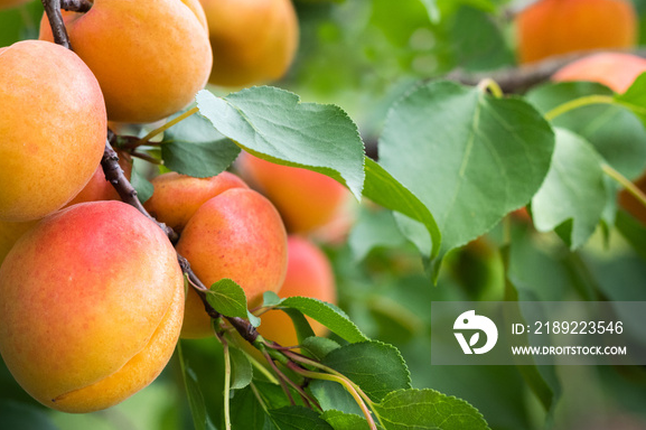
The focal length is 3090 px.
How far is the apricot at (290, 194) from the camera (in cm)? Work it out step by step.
Opposite edges: (236, 164), (346, 199)
Real size ≈ 4.4 cm
Size in pixels = √((346 - 236)² + (199 - 164)²) = 115 px
Depth = focal length · real size / size in pixels = 3090 · 4.4 / 115 = 118.2 cm
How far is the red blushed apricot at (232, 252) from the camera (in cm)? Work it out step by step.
Opposite edges: (209, 199), (209, 336)
Real size ≈ 3.6 cm
Size in pixels = 336 - 199 = 137 px
Depth = focal length · real size / size in pixels = 3090 · 3.6 / 137 = 81.2 cm
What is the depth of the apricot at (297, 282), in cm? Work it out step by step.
Opposite edges: (316, 246), (281, 345)
Real size ≈ 3.4 cm
Size in pixels = √((316 - 281)² + (345 - 246)²) = 105 px
Depth = focal length · real size / size in pixels = 3090 · 3.4 / 105 = 100.1 cm
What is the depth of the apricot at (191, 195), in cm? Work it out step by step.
Opposite edges: (156, 219), (231, 173)
Real size ≈ 2.3 cm
Size in pixels = √((231 - 156)² + (219 - 173)²) = 88 px
Depth = focal length · real size / size in pixels = 3090 · 2.3 / 88 = 80.8 cm
